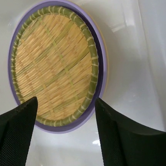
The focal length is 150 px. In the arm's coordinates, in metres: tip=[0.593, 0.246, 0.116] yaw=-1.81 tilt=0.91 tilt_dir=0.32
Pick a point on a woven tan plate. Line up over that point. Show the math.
Woven tan plate: pixel (55, 64)
Spot straight below the gripper: (88, 92)
Offset right in the picture ≈ -0.065 m
Offset up in the picture ≈ 0.034 m
Picture right, in the arm's axes = (cos(yaw), sin(yaw)) = (cos(-1.81), sin(-1.81)) = (-0.237, -0.972)
Picture up, in the arm's axes = (-sin(yaw), cos(yaw)) = (0.972, -0.237)
Move = offset right * picture right + offset up * picture up = -0.065 * (-0.237, -0.972) + 0.034 * (0.972, -0.237) = (0.048, 0.055) m
Target = tip + move = (0.593, 0.246) + (0.048, 0.055) = (0.641, 0.301) m
Length of the move = sqrt(0.048^2 + 0.055^2) = 0.073 m
Lined up before moving (within 0.02 m)? 0.073 >= 0.02, so no
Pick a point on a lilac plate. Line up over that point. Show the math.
Lilac plate: pixel (61, 127)
Spot straight below the gripper: (88, 92)
Offset right in the picture ≈ -0.044 m
Offset up in the picture ≈ -0.058 m
Picture right, in the arm's axes = (cos(yaw), sin(yaw)) = (cos(-1.81), sin(-1.81)) = (-0.237, -0.972)
Picture up, in the arm's axes = (-sin(yaw), cos(yaw)) = (0.972, -0.237)
Move = offset right * picture right + offset up * picture up = -0.044 * (-0.237, -0.972) + (-0.058) * (0.972, -0.237) = (-0.046, 0.057) m
Target = tip + move = (0.593, 0.246) + (-0.046, 0.057) = (0.547, 0.303) m
Length of the move = sqrt((-0.046)^2 + 0.057^2) = 0.073 m
Lined up before moving (within 0.02 m)? 0.073 >= 0.02, so no
